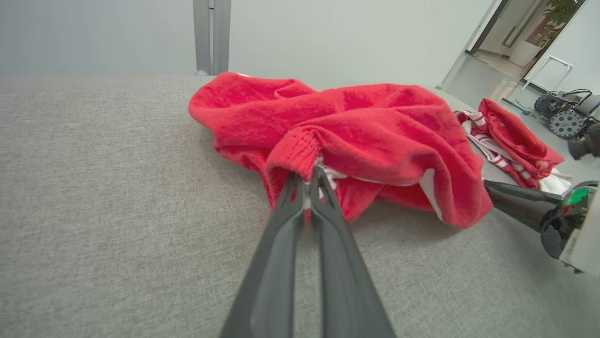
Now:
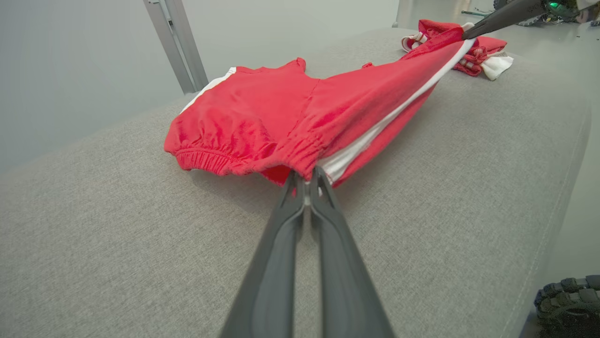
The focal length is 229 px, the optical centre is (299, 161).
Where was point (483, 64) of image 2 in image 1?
[541, 180]
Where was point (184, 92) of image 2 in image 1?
[198, 68]
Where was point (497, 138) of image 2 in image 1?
[544, 298]
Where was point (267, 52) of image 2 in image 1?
[302, 66]
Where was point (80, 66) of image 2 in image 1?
[94, 4]
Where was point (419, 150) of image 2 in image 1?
[446, 287]
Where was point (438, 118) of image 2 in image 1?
[478, 239]
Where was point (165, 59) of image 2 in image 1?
[190, 31]
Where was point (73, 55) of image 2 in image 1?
out of view
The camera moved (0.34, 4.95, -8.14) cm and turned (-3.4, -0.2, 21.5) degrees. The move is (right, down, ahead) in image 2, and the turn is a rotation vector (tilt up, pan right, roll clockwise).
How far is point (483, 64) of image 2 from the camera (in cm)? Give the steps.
Match in image 1: (541, 180)
Lens distortion: too large to triangulate
Estimated depth ~ 36.5 cm
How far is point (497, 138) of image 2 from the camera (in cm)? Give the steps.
Match in image 1: (544, 298)
Lens distortion: too large to triangulate
Estimated depth ~ 27.0 cm
